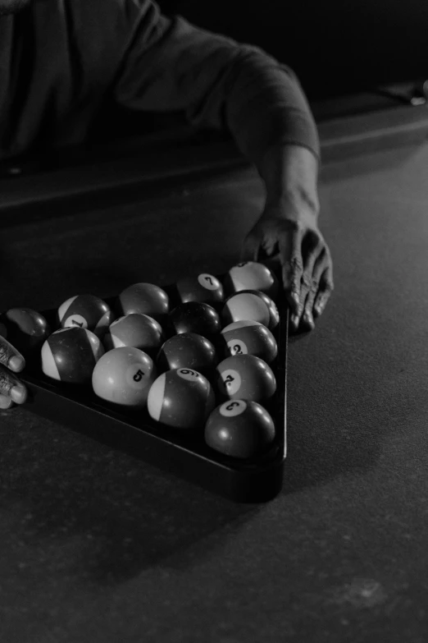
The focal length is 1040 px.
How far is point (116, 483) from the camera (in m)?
0.854
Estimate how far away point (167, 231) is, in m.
1.245
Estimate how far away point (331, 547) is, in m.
0.807
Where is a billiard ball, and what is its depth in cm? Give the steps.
Location: (239, 429)
Endpoints: (205, 427), (275, 431)
Size in pixels = sqrt((275 - 205)**2 + (431 - 427)**2) = 70 px
Real size ~ 5.7 cm
Depth = focal length * real size / size in pixels = 1040 * 5.7 / 70 = 84.7 cm
